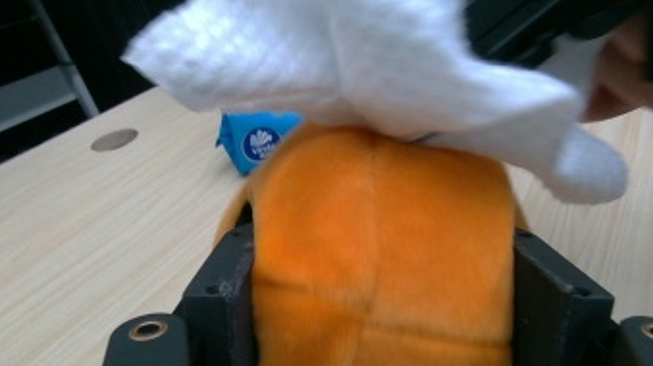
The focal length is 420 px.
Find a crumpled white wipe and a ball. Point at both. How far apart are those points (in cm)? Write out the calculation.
Crumpled white wipe: pixel (365, 58), depth ≈ 8.0 cm
Ball: pixel (378, 282), depth ≈ 7.6 cm
Difference in the image plane ≈ 4.2 cm
Depth difference = 8.0 - 7.6 = 0.4 cm
Straight-line distance = sqrt(difference in the image plane^2 + depth difference^2) = sqrt(4.2^2 + 0.4^2) = 4.2 cm
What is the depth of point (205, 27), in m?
0.072
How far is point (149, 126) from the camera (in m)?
0.470
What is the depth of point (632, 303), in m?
0.217
